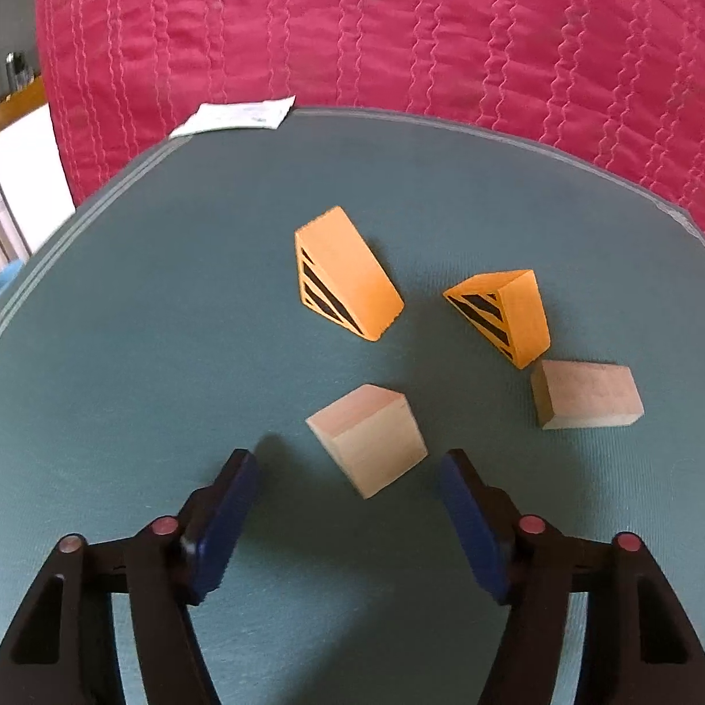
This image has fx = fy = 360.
**Suppose something hits the brownish block at (587, 394) on the side opposite the white paper slip. Does the brownish block at (587, 394) move left or right in the image?**
Left.

**In the camera view, does sliding the brownish block at (587, 394) toward the pale wooden block at (366, 440) mean moving it right or left?**
Left.

**Would someone who claims the white paper slip lies right of the image centre be mistaken?**
Yes.

**Sweeping your gaze up the frame from its lower edge, which would you notice first, the white paper slip or the pale wooden block at (366, 440)?**
The pale wooden block.

**Cropping in from just one edge, from which edge, bottom or top, would the pale wooden block at (366, 440) survive longer than the white paper slip?**
Top.

